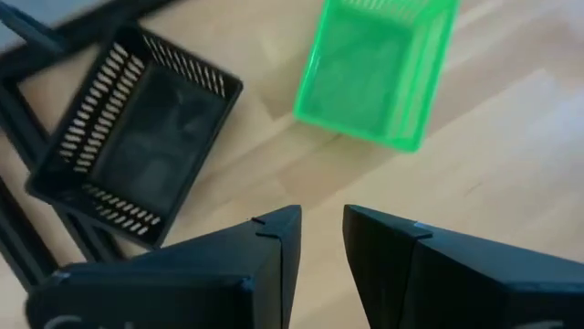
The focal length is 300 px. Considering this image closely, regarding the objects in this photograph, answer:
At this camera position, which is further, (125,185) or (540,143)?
(540,143)

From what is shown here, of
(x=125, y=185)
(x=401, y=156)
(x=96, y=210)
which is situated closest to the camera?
(x=96, y=210)

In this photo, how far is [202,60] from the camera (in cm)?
23.1

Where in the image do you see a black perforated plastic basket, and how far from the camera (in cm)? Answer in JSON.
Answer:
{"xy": [137, 143], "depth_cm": 27.3}

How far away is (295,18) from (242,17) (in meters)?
0.052

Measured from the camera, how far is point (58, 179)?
0.238m

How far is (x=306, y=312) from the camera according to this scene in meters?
0.300

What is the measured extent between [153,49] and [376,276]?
260 millimetres

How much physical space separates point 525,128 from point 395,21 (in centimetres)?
18.9

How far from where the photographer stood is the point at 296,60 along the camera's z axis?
0.963 ft

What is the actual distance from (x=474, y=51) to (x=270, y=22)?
0.221 m

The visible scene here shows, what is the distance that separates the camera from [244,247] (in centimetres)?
5.5

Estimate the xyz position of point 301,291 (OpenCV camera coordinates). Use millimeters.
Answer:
(7, 126, 299)

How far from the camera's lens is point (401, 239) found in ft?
0.215

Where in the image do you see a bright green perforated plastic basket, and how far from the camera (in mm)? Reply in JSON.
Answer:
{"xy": [379, 73], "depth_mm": 301}

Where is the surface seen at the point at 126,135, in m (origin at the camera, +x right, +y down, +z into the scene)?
(-0.155, -0.029, 0.271)

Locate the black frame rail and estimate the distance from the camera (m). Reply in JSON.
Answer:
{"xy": [36, 229], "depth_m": 0.265}

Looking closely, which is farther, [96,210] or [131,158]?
[131,158]

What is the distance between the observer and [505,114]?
0.323m

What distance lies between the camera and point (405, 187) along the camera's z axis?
310mm

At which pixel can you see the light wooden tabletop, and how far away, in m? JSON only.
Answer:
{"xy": [511, 156], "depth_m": 0.324}
